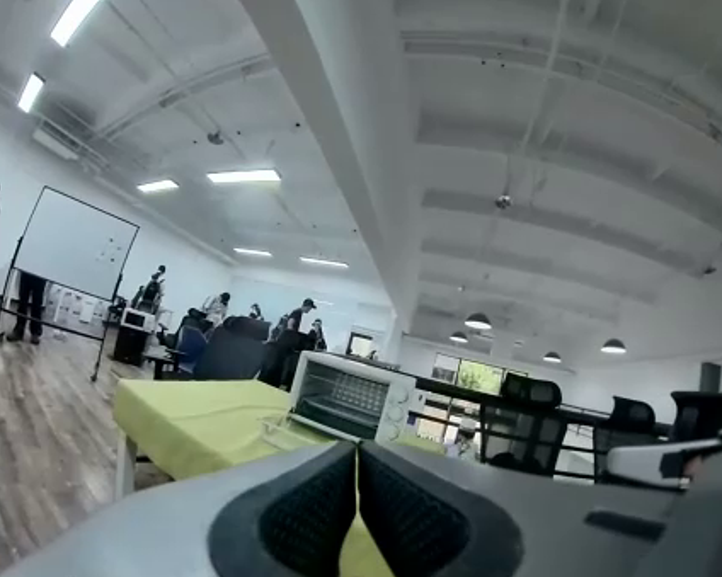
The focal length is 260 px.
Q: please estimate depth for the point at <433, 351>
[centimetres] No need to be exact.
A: 564 centimetres
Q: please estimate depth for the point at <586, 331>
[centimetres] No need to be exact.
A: 468 centimetres
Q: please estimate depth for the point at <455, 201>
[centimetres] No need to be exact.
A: 372 centimetres
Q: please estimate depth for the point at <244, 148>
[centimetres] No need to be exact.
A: 360 centimetres
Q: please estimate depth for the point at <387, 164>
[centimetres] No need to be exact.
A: 212 centimetres
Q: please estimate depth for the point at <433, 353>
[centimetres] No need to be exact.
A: 562 centimetres
